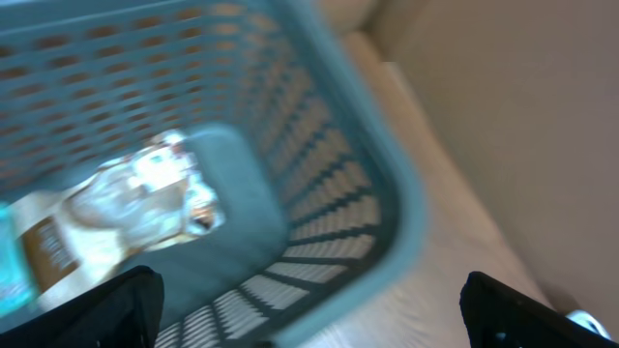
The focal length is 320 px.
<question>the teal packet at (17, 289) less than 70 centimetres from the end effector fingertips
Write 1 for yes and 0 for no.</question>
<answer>1</answer>
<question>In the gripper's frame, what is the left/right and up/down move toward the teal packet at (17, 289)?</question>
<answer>left 30.1 centimetres, down 17.5 centimetres</answer>
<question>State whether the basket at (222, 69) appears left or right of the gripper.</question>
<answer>left</answer>
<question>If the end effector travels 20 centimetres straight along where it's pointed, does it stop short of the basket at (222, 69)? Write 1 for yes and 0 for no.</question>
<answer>1</answer>
